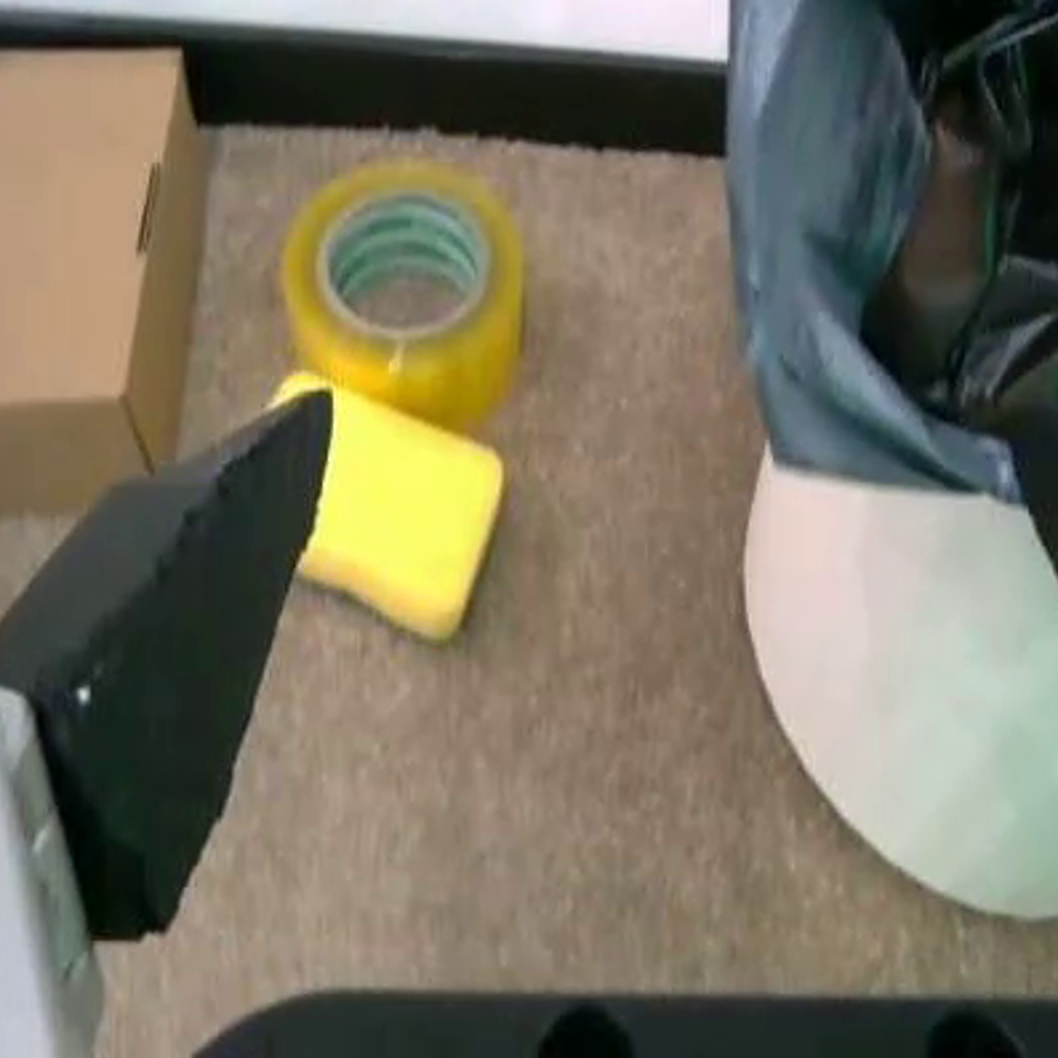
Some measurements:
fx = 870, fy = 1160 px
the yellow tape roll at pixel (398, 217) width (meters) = 0.124
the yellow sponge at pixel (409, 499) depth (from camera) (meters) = 0.395
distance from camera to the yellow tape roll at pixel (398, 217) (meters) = 0.472
